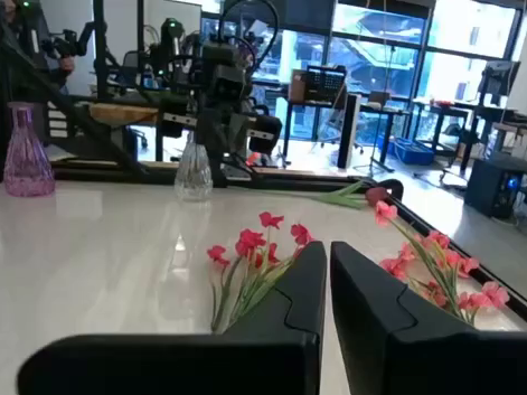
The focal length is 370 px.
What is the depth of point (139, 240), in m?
0.495
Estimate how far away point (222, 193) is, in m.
0.708
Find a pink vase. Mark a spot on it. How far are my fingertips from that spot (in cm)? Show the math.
Where the fingertips would meet: pixel (335, 259), depth ~ 10.9 cm
Pink vase: pixel (28, 151), depth ~ 57.2 cm
Forward = object depth - fingertip depth = 57.2 - 10.9 = 46.3 cm
Right of the fingertips ~ -44.3 cm
Down from the fingertips ~ -9.2 cm
Straight-line distance = sqrt(forward**2 + right**2 + down**2) = sqrt(46.3**2 + (-44.3)**2 + (-9.2)**2) = 64.7 cm
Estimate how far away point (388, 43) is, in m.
4.798
